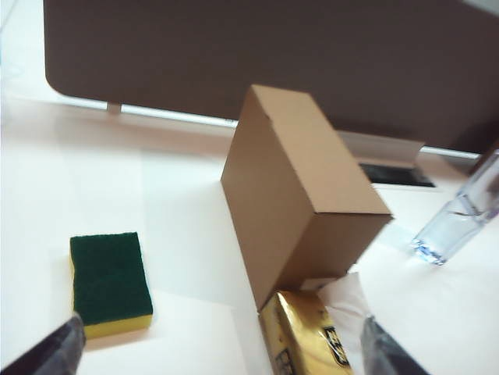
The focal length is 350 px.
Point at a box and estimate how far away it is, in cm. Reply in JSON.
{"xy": [301, 188], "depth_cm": 33.7}
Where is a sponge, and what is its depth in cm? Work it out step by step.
Position in the image: (111, 282)
Opposite edges: (97, 234), (118, 334)
Size in pixels = √((118 − 97)² + (334 − 234)²) = 102 px
Real size ≈ 10.8 cm
Depth = focal length × real size ÷ size in pixels = 350 × 10.8 ÷ 102 = 37.1 cm
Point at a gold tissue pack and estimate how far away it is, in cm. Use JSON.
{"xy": [304, 341], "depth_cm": 34.5}
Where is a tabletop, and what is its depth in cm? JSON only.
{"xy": [179, 212], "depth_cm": 49.6}
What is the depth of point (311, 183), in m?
0.34
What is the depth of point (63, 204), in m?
0.44
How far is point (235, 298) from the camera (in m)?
0.42
